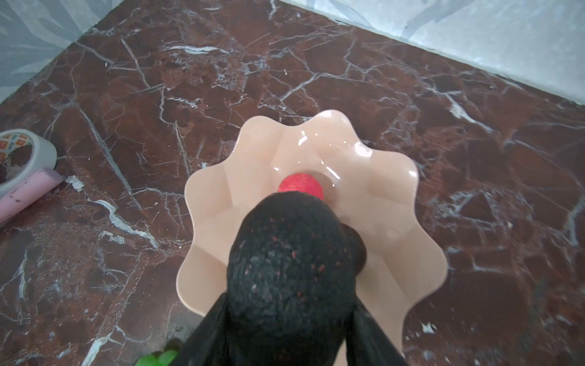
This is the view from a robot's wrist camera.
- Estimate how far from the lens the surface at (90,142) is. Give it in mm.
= 315
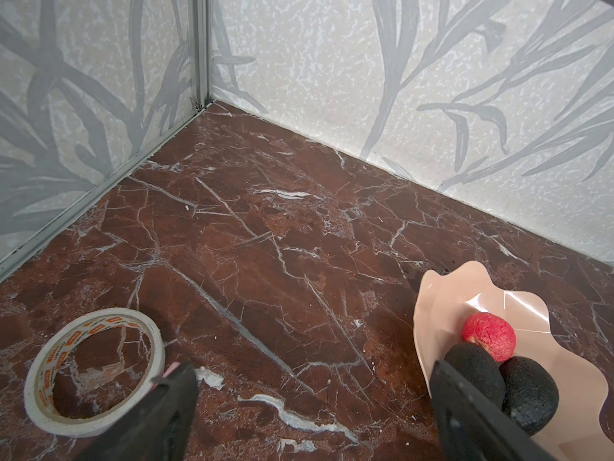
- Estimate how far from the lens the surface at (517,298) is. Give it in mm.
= 363
